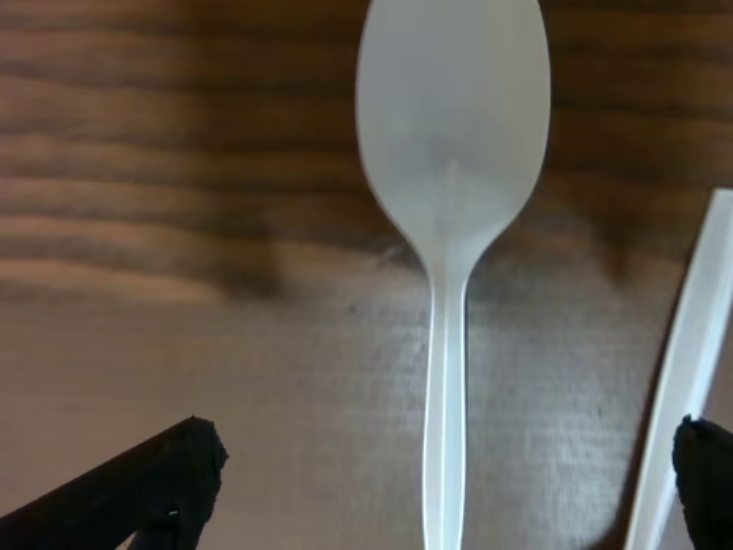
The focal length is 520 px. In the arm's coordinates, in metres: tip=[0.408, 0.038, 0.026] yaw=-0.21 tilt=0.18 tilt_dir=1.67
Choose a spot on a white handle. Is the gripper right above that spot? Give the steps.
White handle: pixel (446, 365)
Spot straight below the gripper: (446, 363)
Error right in the picture ≈ -0.001 m
Error up in the picture ≈ -0.001 m
Picture right, in the arm's axes = (cos(yaw), sin(yaw)) = (cos(-0.21), sin(-0.21)) = (0.978, -0.208)
Picture up, in the arm's axes = (-sin(yaw), cos(yaw)) = (0.208, 0.978)
Move = error right × picture right + error up × picture up = -0.001 × (0.978, -0.208) + (-0.001) × (0.208, 0.978) = (-0.001, -0.001) m
New position = tip + move = (0.408, 0.038) + (-0.001, -0.001) = (0.407, 0.037) m
Length of the move = √((-0.001)² + (-0.001)²) = 0.001 m
Lined up (within 0.02 m)? 0.001 < 0.02, so yes
